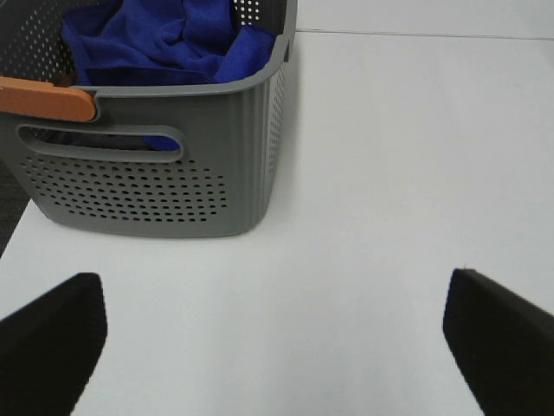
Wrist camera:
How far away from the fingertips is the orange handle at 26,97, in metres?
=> 0.24
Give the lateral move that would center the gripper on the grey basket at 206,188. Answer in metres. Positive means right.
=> -0.05
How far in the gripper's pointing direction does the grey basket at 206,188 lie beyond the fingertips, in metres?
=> 0.24
